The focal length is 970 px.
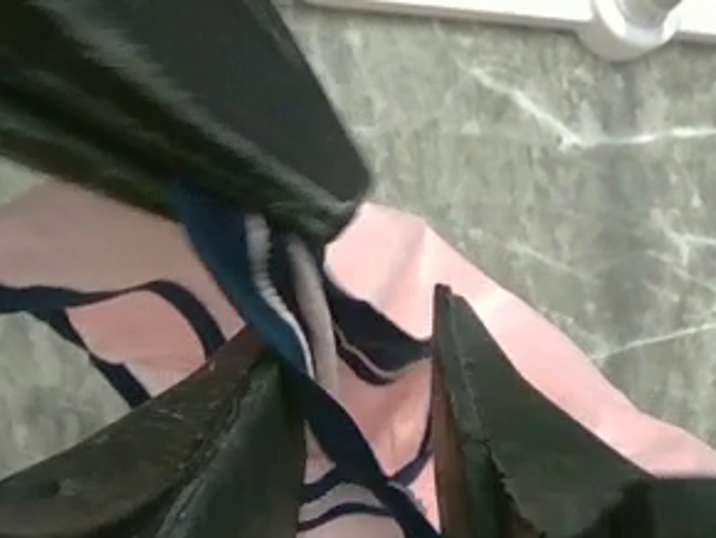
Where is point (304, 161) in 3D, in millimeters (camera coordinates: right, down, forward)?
(-6, -12, 107)

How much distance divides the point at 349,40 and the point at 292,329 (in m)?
0.375

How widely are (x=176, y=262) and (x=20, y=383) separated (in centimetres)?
29.2

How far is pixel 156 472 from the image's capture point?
0.274ft

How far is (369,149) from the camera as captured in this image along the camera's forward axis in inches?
18.63

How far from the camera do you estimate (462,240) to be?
48.5 centimetres

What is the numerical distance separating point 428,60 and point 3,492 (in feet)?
1.404

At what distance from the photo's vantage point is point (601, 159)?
51.2 cm

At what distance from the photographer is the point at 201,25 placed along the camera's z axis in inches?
3.84

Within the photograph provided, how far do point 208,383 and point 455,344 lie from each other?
32 mm

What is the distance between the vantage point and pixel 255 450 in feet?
0.362

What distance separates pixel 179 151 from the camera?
0.097m

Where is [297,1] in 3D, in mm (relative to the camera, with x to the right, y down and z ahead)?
(-29, -130, 466)

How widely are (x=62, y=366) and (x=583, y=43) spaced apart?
1.012 feet

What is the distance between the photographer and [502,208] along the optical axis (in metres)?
0.493

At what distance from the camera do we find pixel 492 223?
491mm

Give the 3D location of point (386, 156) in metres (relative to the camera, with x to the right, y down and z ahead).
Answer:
(0.014, -0.056, 0.476)
